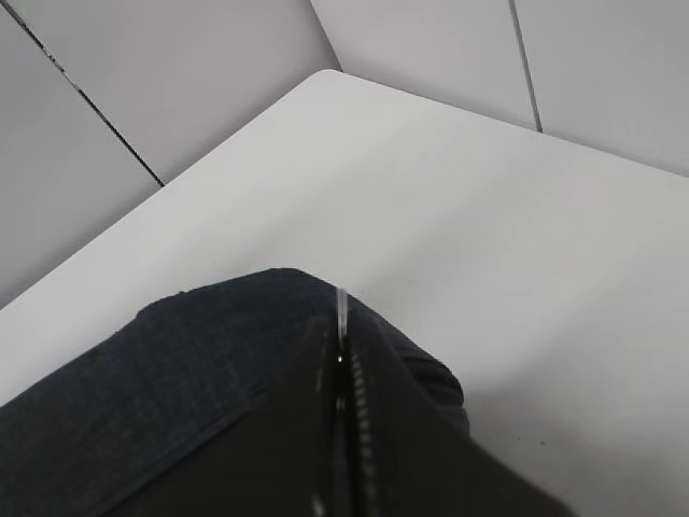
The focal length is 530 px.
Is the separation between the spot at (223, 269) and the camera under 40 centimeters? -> No
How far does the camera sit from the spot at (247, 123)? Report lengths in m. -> 0.79 meters
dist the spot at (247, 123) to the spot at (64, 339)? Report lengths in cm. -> 38 centimeters
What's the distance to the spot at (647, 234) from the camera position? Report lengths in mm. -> 346 millimeters
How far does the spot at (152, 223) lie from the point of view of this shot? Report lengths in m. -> 0.69 meters
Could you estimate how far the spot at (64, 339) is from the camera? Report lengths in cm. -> 59 centimeters
